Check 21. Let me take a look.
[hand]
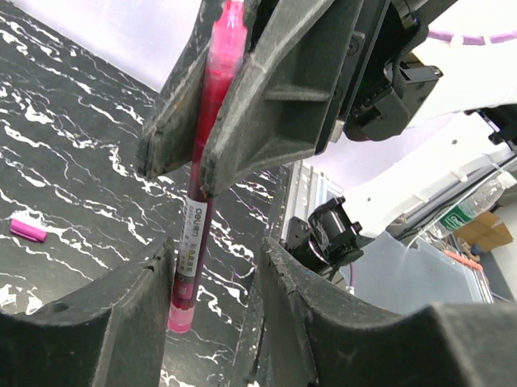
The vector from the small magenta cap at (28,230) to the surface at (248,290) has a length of 0.306m.
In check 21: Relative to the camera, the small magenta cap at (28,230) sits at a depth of 0.391m.
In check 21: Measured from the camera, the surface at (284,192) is 0.733m away.
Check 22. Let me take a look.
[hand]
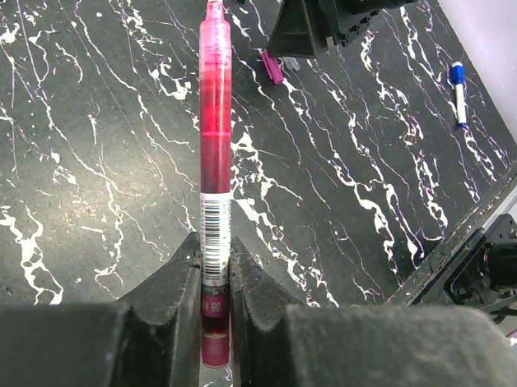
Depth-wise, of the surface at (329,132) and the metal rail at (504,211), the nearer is the surface at (329,132).
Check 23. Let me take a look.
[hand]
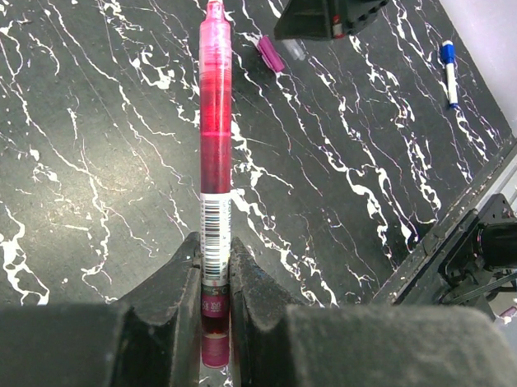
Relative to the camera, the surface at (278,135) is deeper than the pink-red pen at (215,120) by 0.285m.
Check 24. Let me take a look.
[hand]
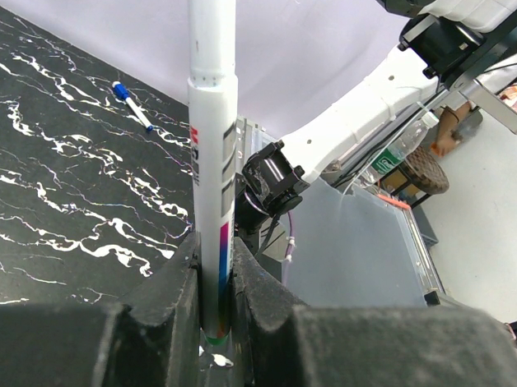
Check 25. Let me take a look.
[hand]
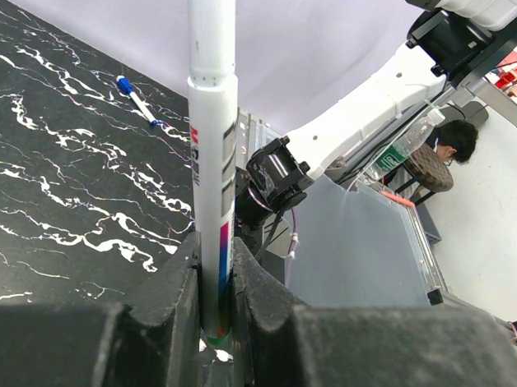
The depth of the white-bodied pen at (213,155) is 0.082m.
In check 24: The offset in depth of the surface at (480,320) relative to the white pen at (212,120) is -0.041m.
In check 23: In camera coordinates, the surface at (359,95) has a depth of 0.472m.
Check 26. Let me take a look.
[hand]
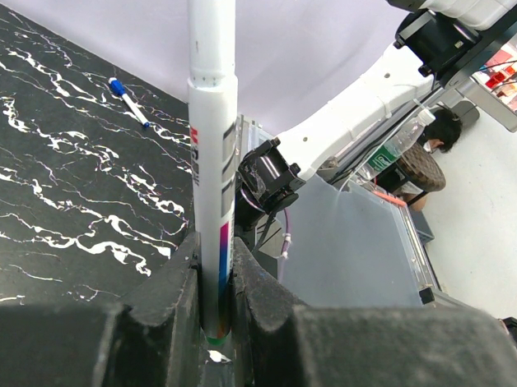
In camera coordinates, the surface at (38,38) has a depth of 0.560m.
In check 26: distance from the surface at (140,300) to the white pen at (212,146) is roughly 0.037m
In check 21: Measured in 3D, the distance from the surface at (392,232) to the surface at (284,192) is 0.297m.
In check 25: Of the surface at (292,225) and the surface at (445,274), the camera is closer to the surface at (292,225).
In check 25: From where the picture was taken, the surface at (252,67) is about 0.713m away.
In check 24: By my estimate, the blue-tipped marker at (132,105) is 0.596m from the camera.
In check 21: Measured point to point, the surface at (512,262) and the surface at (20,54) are 2.898m apart.
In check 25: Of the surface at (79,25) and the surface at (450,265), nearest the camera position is the surface at (79,25).
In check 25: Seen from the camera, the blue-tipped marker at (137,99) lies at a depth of 0.591m.
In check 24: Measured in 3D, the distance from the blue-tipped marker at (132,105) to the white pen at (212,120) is 0.575m.
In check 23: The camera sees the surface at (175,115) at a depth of 0.331m.
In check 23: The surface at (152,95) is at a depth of 0.322m.
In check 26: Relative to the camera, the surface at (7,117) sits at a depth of 0.435m.
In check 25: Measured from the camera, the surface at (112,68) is 0.612m away.
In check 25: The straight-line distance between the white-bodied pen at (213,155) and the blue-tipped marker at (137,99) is 0.566m.
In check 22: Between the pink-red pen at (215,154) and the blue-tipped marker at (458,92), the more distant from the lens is the blue-tipped marker.
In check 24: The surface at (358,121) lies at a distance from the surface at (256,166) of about 0.142m.
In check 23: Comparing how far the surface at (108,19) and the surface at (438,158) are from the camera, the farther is the surface at (438,158).
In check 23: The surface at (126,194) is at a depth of 0.292m.
